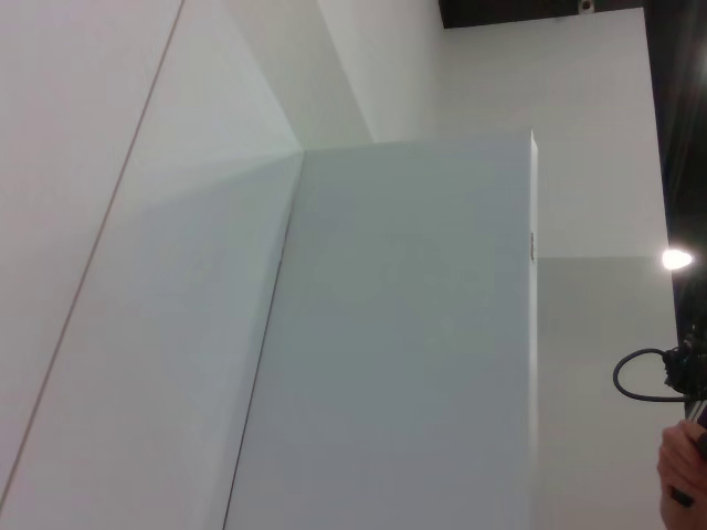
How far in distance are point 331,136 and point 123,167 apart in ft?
2.155

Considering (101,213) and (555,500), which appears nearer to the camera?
(101,213)

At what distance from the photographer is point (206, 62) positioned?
0.849 meters

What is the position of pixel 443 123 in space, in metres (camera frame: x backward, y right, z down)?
(-2.346, 0.339, -0.505)

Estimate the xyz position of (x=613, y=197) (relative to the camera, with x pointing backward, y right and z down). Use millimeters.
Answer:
(-1995, 787, -209)

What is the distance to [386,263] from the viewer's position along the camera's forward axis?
968 millimetres

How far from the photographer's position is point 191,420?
78.3 cm

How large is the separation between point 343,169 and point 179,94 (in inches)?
14.13

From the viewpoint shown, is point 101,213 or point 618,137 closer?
point 101,213

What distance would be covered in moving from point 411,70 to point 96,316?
157.1cm

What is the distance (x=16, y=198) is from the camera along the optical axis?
55.2 centimetres

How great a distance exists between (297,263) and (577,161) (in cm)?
138.2

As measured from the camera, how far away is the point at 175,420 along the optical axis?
0.752 metres

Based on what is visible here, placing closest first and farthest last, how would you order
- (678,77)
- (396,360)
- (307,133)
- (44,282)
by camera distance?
(44,282)
(396,360)
(307,133)
(678,77)

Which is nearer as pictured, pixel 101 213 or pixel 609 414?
pixel 101 213

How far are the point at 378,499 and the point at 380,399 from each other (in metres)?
0.123

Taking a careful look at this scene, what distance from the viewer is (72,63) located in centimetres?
62.1

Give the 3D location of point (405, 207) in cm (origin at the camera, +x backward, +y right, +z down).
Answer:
(-101.2, 9.0, -9.2)

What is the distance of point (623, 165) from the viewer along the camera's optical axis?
2048mm

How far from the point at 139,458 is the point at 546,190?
1664 millimetres

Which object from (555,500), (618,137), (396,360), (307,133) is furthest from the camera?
(618,137)

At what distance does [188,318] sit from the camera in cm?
78.7

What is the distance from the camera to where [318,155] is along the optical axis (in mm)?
1122
